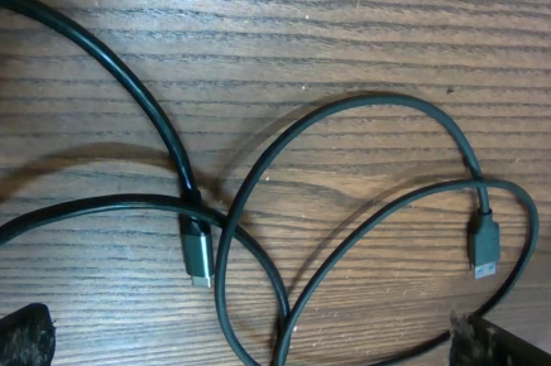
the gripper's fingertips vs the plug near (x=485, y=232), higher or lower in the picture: lower
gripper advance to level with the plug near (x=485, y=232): 10.5 centimeters
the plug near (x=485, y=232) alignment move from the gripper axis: right by 11.6 centimeters, then down by 4.1 centimeters
